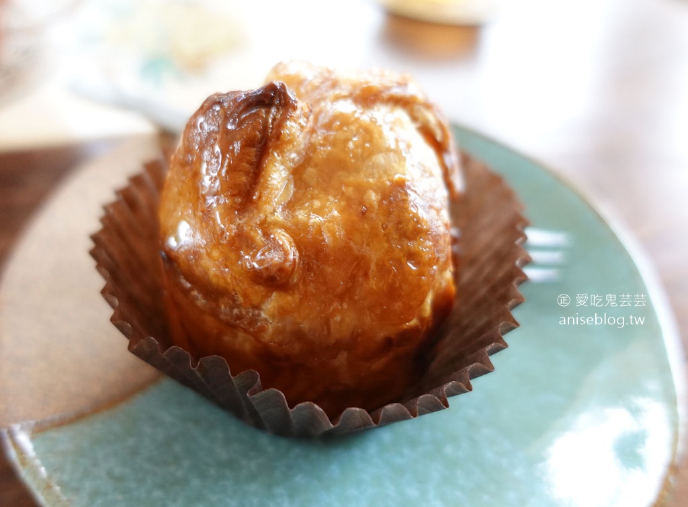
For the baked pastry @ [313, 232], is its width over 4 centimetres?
yes
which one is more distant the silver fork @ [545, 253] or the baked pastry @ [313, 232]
The silver fork is further.
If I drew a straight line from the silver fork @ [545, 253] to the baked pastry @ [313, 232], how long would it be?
The distance is about 7 centimetres.
